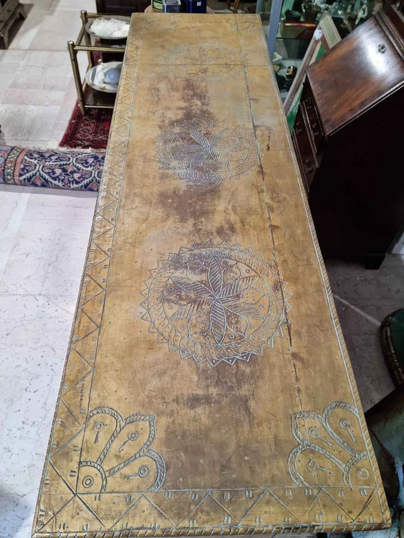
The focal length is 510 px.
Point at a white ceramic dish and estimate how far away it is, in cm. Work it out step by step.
Pixel: (106, 35)
Opposite edges: (86, 31), (129, 23)
Size in the image = √((129 − 86)² + (31 − 23)²) = 44 px
Real size ≈ 21.4 cm
Depth = focal length × real size / size in the image = 510 × 21.4 / 44 = 248.0 cm
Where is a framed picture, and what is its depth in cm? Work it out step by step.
Pixel: (310, 56)
Opposite edges: (291, 132), (330, 16)
Size in the image = √((330 − 291)² + (132 − 16)²) = 122 px
Real size ≈ 50.6 cm
Depth = focal length × real size / size in the image = 510 × 50.6 / 122 = 211.5 cm
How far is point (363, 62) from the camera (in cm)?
158.9
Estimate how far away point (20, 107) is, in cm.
247.6
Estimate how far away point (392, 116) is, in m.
1.495
